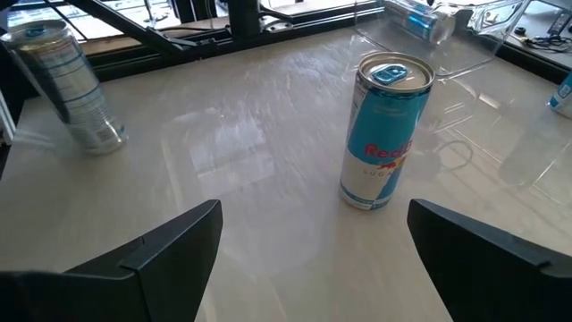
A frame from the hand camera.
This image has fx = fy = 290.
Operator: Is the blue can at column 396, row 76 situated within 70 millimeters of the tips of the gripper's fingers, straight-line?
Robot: No.
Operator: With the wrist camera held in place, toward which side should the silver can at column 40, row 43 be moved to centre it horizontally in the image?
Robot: Right.
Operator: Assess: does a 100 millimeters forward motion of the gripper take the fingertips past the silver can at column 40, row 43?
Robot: No.
